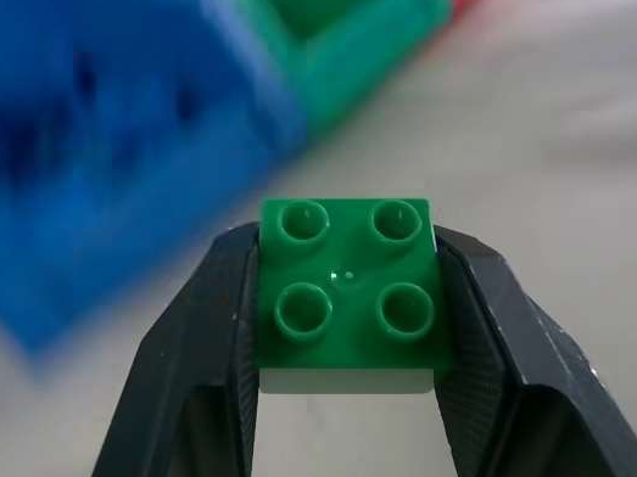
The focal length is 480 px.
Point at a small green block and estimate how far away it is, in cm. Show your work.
Location: (345, 297)
Endpoints: (354, 198), (354, 393)
Apparent span = 393 − 198 = 195 px
Real span ≈ 3.4 cm
Depth = focal length × real span ÷ apparent span = 480 × 3.4 ÷ 195 = 8.4 cm
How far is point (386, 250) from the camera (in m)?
0.082
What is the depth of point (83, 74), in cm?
24.8
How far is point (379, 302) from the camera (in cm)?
7.5
